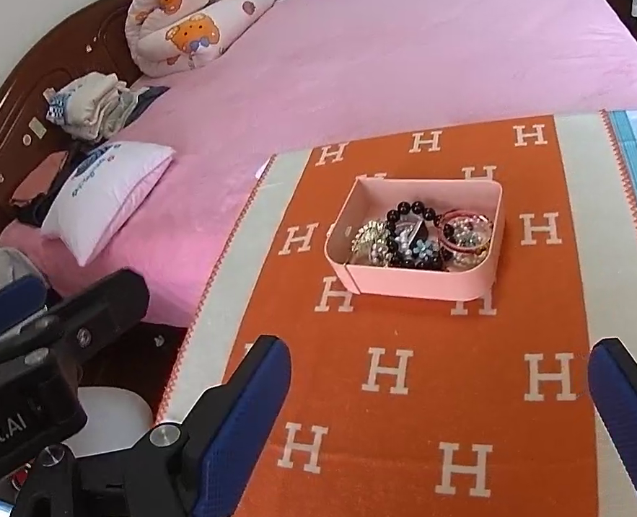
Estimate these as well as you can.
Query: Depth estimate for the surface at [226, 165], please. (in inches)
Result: It's roughly 47.3 in from the lens.
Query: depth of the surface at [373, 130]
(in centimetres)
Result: About 105.4 cm from the camera.
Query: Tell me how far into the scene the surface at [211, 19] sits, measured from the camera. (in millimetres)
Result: Depth: 2041 mm.
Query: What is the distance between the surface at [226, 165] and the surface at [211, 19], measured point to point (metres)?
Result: Around 1.323 m.
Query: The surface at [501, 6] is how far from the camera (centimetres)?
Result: Depth: 128.6 cm.
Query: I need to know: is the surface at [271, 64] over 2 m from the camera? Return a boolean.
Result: false
